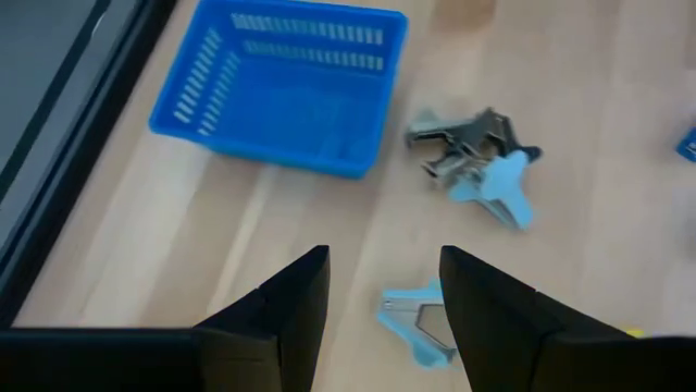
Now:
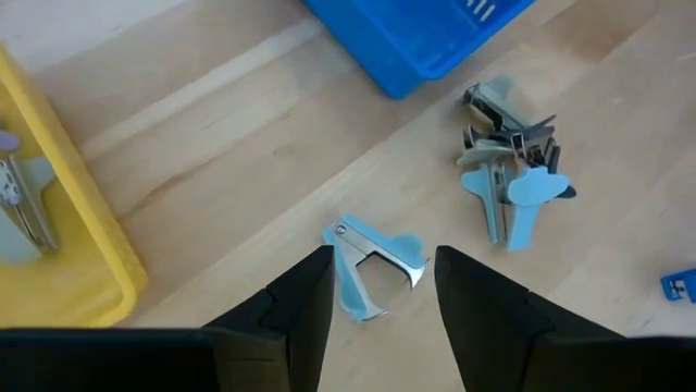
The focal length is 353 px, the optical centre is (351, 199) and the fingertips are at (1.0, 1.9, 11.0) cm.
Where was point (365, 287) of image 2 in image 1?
[435, 339]
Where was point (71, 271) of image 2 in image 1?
out of view
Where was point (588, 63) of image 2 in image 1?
[482, 31]
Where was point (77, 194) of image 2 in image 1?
out of view
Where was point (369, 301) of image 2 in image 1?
[442, 351]
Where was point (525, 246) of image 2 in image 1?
[533, 216]
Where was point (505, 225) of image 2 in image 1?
[506, 210]
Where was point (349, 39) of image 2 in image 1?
[300, 164]
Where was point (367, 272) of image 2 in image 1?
[429, 326]
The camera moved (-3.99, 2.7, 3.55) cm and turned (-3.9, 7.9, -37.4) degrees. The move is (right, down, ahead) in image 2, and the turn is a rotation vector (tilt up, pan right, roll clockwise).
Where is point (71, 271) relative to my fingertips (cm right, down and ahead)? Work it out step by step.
Same point in image 1: out of view, so can't triangulate
Depth: about 17.5 cm
Right of the camera: about -14.1 cm
Down from the camera: about 3.6 cm
Offset = (right, down, depth) - fingertips = (-14.1, 3.6, 17.5) - (1.0, 1.9, 11.0) = (-15.1, 1.7, 6.5) cm
Would the fingertips close on that exact spot? no
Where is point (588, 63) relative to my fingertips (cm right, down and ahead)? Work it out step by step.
Same point in image 1: (482, 31)
Lens distortion: small
Corrected for the turn = (482, 31) rotated by (3.9, -7.9, 37.4) degrees = (513, 110)
Shift in x = 513 - 588 = -75 px
Pixels from centre = 513 - 351 = 162 px
Depth = (focal length * move right - pixels from centre * move ahead) / shift = (353 * (-3.99) - 162 * 3.55) / (-75) = (-1408.47 - 575.1) / (-75) = -1983.57 / (-75) = 26.4 cm
Right of the camera: about 18.0 cm
Down from the camera: about -10.3 cm
Offset = (right, down, depth) - fingertips = (18.0, -10.3, 26.4) - (1.0, 1.9, 11.0) = (17.0, -12.2, 15.4) cm
Would the fingertips close on that exact spot? no
